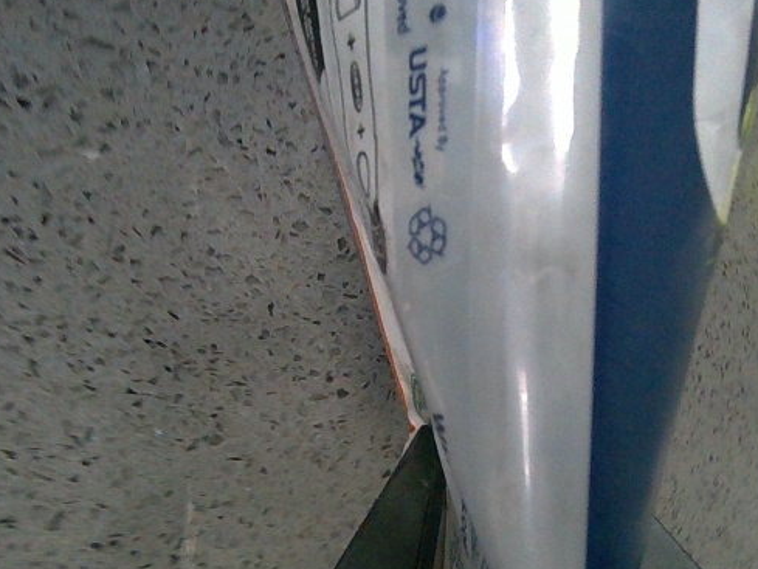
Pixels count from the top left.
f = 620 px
Query: How far from the tips of my gripper is the can near (552, 318)? No need to be exact.
Result: My estimate: 0.05 metres.
